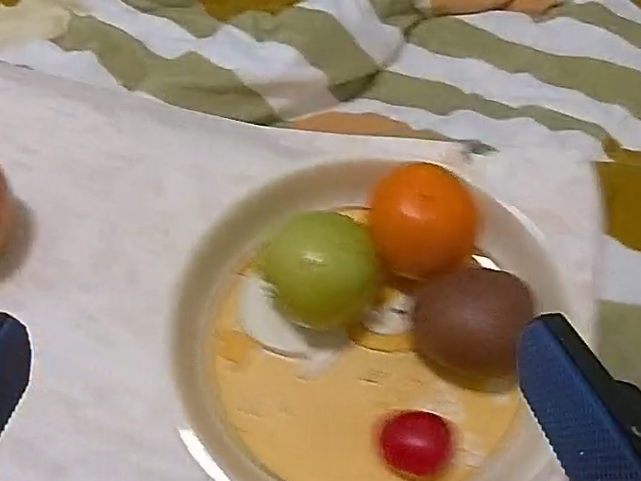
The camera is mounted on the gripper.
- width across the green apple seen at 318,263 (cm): 5.0
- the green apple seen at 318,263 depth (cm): 25.1
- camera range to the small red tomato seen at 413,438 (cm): 21.9
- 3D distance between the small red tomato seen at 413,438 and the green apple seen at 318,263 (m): 0.087
